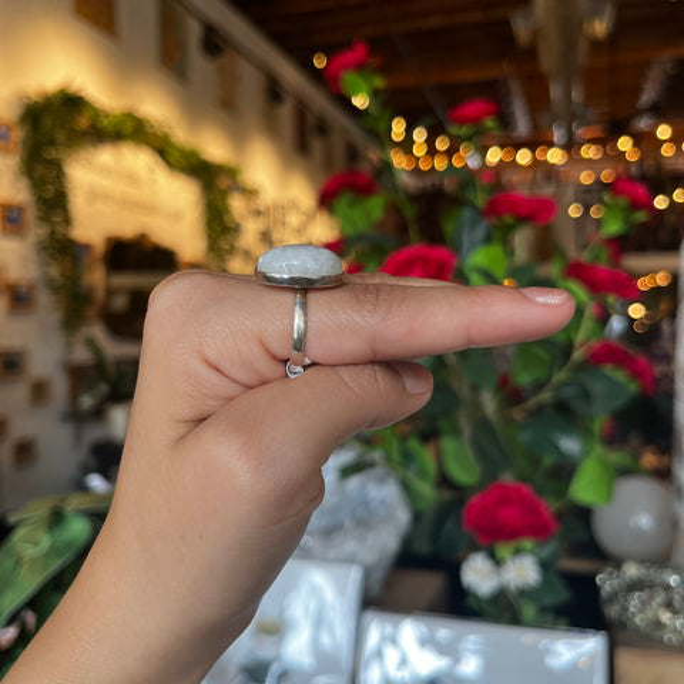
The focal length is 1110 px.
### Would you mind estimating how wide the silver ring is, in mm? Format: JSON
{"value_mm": 19}

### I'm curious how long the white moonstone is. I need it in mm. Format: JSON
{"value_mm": 19}

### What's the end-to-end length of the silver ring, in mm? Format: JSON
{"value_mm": 30}

